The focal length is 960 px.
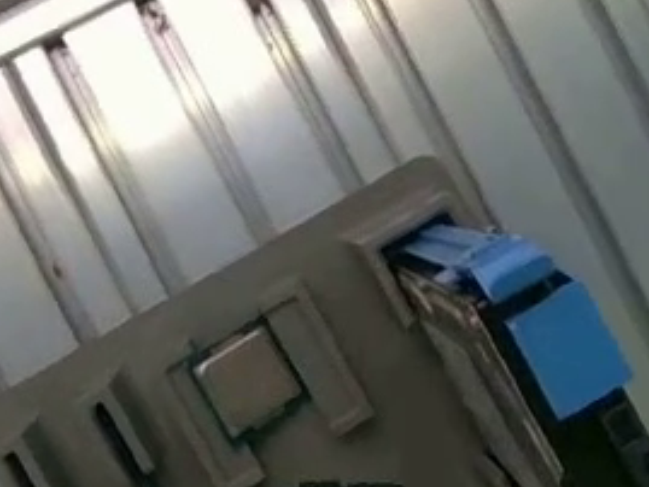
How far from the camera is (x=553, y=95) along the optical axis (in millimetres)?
386

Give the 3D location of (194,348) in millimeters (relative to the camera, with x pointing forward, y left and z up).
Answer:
(365, 49, -39)

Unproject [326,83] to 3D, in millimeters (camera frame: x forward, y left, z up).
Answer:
(378, -1, 64)

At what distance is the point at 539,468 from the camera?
0.841ft

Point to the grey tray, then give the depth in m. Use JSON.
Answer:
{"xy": [314, 290], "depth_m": 0.372}

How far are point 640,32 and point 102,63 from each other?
21.7 centimetres

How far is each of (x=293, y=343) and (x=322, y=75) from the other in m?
0.105

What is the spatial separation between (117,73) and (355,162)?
0.101m

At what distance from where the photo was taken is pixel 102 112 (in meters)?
0.372

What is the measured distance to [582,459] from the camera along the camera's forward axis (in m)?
0.231

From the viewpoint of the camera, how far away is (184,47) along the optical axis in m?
0.373

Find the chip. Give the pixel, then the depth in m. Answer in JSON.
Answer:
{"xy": [244, 384], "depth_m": 0.363}

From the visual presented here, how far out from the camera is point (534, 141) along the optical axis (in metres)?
0.386

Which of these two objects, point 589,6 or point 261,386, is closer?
point 261,386

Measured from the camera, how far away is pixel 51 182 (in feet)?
1.221

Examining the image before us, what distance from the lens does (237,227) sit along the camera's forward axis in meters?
0.377

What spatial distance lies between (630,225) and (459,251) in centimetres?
15.7
